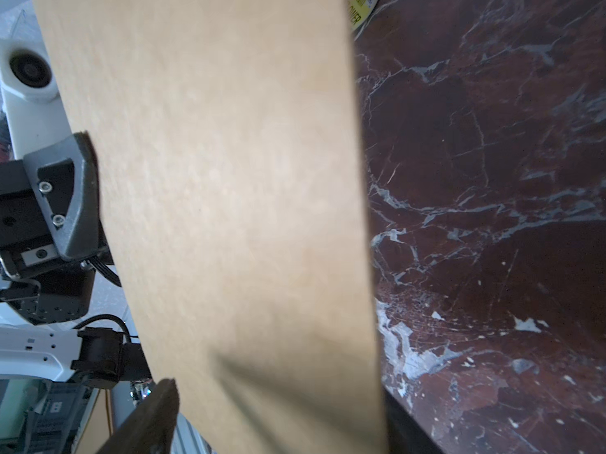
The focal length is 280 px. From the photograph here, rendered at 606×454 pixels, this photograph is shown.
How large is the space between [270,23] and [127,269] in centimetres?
14.9

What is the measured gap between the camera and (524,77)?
23.6 centimetres

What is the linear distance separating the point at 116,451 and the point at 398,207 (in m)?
0.259

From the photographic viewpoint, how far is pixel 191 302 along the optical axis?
0.322 ft

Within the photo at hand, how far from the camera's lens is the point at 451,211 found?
241 mm

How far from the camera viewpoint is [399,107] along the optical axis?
0.305m

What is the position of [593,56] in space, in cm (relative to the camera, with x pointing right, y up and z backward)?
(18.8, 10.5, -21.3)

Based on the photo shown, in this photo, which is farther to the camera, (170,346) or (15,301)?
(15,301)

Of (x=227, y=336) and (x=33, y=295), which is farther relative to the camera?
(x=33, y=295)

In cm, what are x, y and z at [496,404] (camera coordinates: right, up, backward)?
(11.9, -10.4, -19.0)

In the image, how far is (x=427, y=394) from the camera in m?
0.214

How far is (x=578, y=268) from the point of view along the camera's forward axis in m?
0.186

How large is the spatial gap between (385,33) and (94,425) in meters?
0.965

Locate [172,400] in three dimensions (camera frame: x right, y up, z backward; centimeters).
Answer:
(-4.3, -5.3, -8.4)

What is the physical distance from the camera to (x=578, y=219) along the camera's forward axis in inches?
7.59

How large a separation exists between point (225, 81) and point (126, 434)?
3.19 inches

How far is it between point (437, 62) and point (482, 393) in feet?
0.872

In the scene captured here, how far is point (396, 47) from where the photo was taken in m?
0.331

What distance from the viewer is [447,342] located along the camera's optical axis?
216 millimetres

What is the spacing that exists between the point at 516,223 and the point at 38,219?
32.2 centimetres

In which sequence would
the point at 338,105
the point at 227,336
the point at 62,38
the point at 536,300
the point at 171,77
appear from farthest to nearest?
the point at 536,300
the point at 62,38
the point at 227,336
the point at 171,77
the point at 338,105

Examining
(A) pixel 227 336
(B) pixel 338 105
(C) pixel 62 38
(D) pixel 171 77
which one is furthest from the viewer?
(C) pixel 62 38

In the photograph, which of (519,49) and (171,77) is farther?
(519,49)
